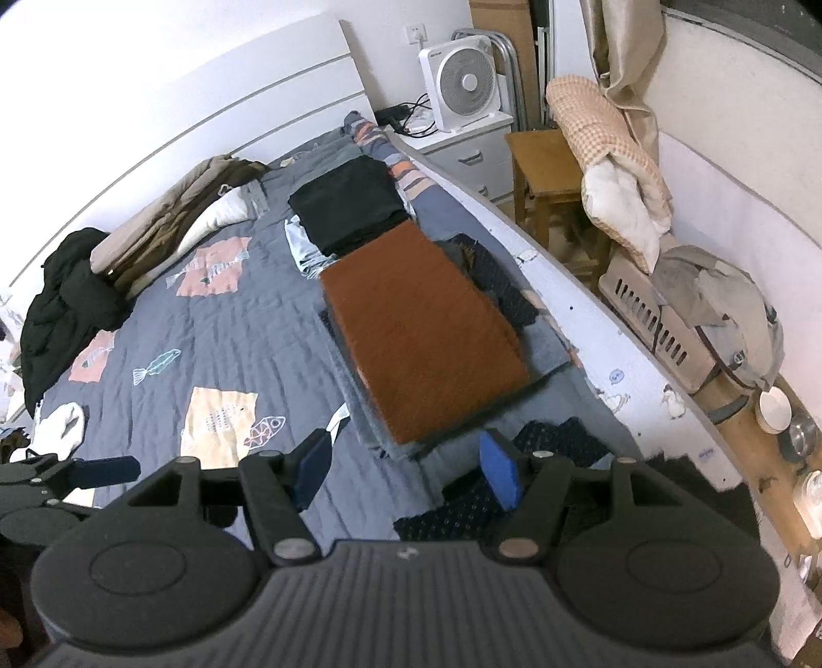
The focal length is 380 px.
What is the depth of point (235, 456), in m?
0.599
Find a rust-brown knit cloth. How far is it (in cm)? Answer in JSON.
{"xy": [432, 349], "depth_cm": 46.4}
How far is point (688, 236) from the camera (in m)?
0.910
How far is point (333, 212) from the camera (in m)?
0.872
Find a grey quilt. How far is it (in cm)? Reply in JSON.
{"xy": [221, 367], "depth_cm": 72.5}
